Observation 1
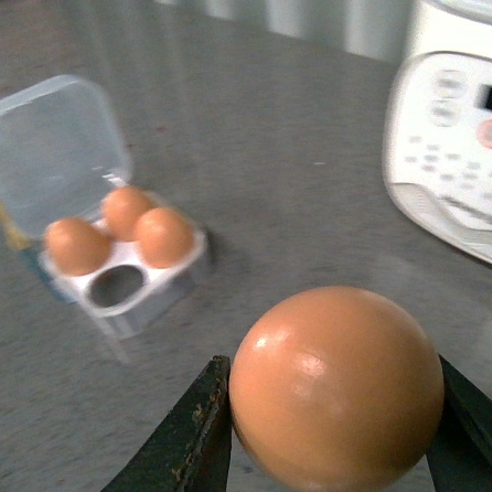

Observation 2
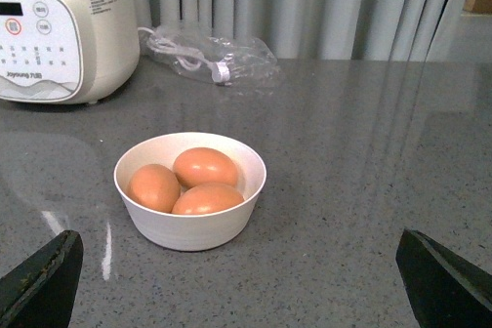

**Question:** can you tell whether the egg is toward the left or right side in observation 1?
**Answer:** right

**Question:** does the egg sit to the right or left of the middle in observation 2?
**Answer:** left

